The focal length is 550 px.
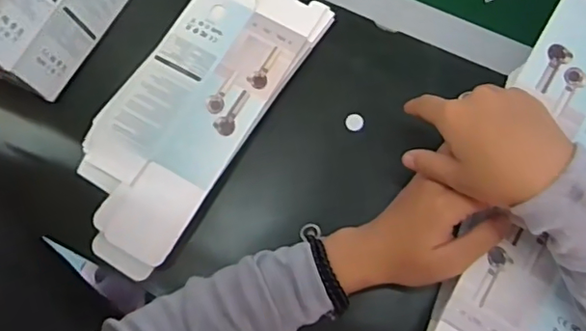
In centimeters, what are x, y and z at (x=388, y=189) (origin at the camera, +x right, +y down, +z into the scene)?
(8.3, 2.1, 47.4)

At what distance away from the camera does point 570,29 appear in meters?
0.41

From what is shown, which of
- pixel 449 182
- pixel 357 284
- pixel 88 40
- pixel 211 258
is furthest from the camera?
pixel 88 40

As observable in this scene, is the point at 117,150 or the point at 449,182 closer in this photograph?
the point at 449,182

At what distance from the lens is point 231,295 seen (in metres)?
0.41

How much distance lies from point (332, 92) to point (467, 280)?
0.688ft

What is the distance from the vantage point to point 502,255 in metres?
0.38

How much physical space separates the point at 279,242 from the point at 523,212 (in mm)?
222

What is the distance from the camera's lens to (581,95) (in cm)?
39.8

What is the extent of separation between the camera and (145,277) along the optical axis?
480mm

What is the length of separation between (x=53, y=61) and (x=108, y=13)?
71 mm

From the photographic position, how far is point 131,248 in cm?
47.9

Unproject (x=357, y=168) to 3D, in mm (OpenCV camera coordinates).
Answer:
(56, 2, 483)

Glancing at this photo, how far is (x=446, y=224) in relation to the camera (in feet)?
1.22

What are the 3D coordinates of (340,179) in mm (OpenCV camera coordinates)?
(42, 12, 484)

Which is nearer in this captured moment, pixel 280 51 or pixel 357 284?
pixel 357 284

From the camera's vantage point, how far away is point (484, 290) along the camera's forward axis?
0.38 m

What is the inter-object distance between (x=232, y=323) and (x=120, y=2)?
32.7cm

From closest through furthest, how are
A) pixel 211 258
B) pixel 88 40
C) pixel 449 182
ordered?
pixel 449 182 < pixel 211 258 < pixel 88 40

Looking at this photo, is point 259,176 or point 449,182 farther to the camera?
point 259,176

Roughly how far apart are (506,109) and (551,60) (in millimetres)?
118

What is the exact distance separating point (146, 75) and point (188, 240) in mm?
153

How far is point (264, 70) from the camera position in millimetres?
497
